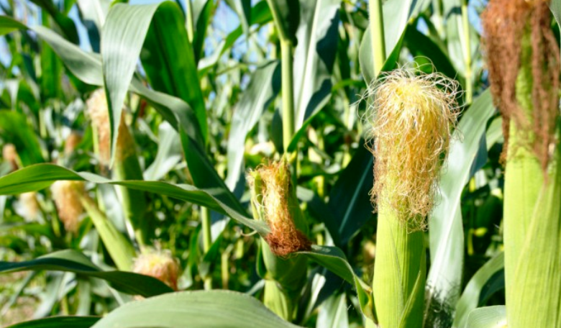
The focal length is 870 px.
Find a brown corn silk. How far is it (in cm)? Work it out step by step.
Location: (409, 140)
Opposite edges: (408, 228), (413, 71)
Apparent span = sqrt((413 - 408)^2 + (228 - 71)^2) = 157 px
Real span ≈ 13.5 cm
Distance from the camera = focal length * real span / apparent span = 870 * 13.5 / 157 = 74.8 cm
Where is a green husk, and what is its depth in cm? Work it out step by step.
Location: (274, 264)
Opposite edges: (271, 165), (287, 320)
Apparent span = sqrt((287 - 271)^2 + (320 - 165)^2) = 156 px
Real span ≈ 16.5 cm
Distance from the camera = focal length * real span / apparent span = 870 * 16.5 / 156 = 92.0 cm
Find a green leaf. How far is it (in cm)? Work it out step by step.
Location: (450, 204)
Opposite edges: (439, 301), (485, 92)
Apparent span = sqrt((485 - 439)^2 + (301 - 92)^2) = 214 px
Real span ≈ 23.5 cm
Distance from the camera = focal length * real span / apparent span = 870 * 23.5 / 214 = 95.5 cm
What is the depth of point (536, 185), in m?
0.662
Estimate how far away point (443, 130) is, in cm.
75.7
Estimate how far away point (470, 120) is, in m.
0.978
